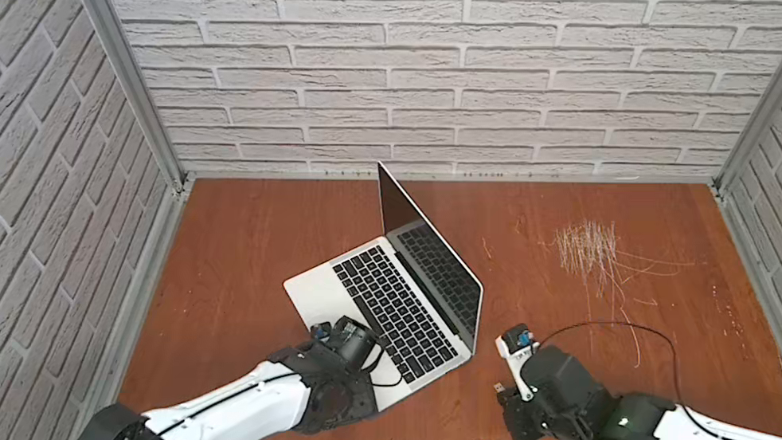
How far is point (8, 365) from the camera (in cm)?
76.7
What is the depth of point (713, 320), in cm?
102.8
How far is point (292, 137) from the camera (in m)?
1.19
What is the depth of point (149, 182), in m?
1.17
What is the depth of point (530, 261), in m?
1.10
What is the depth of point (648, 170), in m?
1.27
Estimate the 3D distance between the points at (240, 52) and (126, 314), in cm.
52.8
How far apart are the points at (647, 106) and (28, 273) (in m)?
1.08
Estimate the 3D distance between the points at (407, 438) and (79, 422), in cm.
54.0
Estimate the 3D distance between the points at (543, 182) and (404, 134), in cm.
31.9
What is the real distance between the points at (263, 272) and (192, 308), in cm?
14.0
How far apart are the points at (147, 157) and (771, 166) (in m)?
1.24
